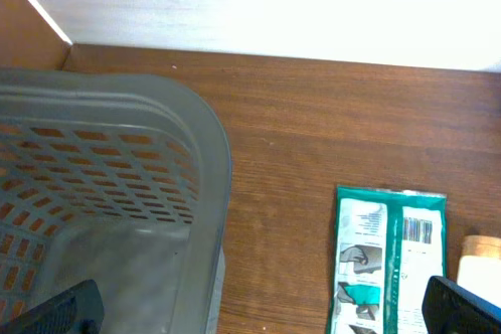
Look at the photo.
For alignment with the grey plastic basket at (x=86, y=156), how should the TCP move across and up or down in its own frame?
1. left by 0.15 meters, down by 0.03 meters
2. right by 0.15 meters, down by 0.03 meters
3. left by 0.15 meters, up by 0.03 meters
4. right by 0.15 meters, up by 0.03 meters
1.
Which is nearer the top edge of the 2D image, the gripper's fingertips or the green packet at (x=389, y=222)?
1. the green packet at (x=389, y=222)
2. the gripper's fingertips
1.
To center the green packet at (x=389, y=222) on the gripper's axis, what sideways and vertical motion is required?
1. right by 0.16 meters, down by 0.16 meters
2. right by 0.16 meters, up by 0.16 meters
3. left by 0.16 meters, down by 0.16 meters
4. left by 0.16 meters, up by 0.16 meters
1.
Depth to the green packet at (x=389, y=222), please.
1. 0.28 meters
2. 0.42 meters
2.
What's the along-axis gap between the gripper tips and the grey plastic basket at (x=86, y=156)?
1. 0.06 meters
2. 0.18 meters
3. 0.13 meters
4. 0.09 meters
2.
